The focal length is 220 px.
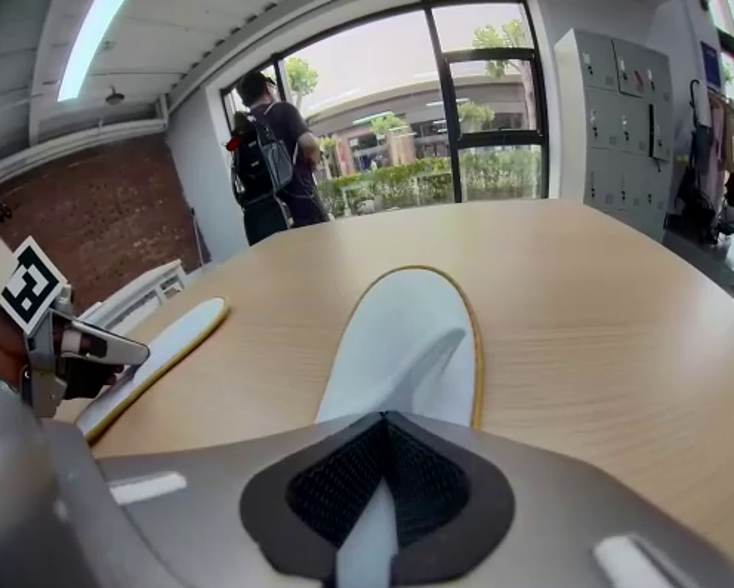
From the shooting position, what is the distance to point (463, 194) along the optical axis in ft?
6.706

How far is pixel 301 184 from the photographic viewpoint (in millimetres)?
1049

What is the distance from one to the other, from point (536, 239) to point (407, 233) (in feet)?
0.688

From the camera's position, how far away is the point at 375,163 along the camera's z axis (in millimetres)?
2202

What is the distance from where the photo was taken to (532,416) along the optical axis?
0.263 ft

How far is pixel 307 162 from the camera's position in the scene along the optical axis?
105.1 centimetres

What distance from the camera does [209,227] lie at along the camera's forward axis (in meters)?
2.900

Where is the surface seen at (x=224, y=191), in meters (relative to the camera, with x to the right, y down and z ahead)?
(-1.845, -1.313, 2.517)

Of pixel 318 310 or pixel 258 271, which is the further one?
pixel 258 271

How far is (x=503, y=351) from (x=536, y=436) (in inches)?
2.17

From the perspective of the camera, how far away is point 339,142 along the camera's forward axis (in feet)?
7.139

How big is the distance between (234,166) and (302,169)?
1.138ft

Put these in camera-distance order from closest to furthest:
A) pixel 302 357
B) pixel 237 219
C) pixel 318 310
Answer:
pixel 302 357, pixel 318 310, pixel 237 219

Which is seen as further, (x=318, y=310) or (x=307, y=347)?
(x=318, y=310)

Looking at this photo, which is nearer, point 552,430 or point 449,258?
point 552,430

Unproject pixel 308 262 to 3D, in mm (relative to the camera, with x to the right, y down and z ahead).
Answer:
(-98, -52, 371)

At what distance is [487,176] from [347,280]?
91.21 inches

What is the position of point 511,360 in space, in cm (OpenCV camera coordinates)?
(8.4, 3.9, 11.1)

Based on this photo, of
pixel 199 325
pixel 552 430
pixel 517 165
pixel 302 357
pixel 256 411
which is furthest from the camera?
pixel 517 165

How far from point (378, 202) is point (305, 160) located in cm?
147.8

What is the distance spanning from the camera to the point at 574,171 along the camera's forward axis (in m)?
1.146

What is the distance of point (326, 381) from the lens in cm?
14.1
